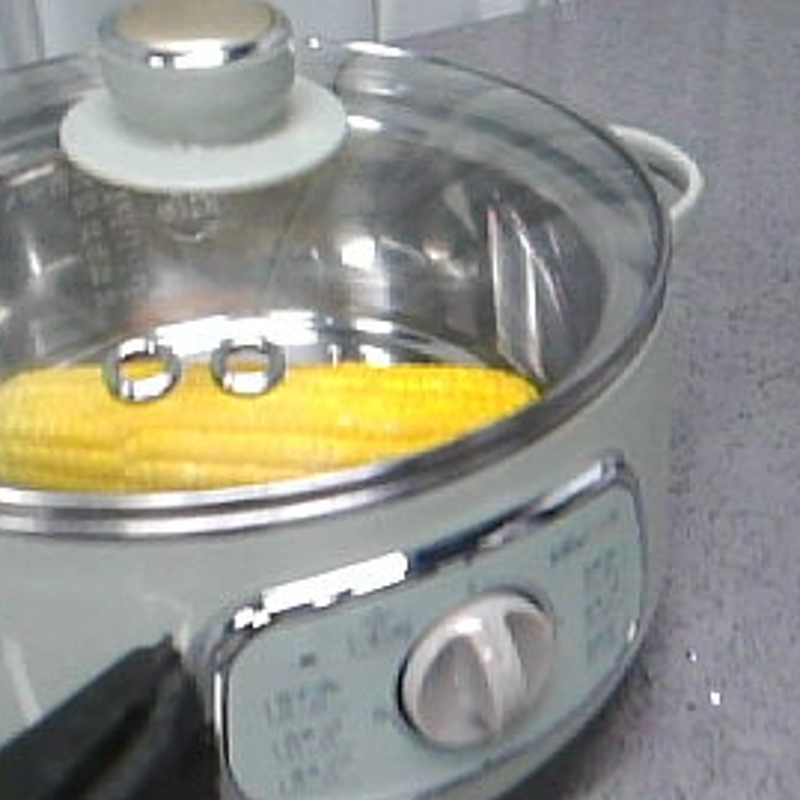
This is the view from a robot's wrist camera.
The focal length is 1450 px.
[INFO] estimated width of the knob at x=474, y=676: 4 cm
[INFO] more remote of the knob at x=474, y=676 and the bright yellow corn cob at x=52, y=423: the bright yellow corn cob
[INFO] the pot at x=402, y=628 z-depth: 31 cm
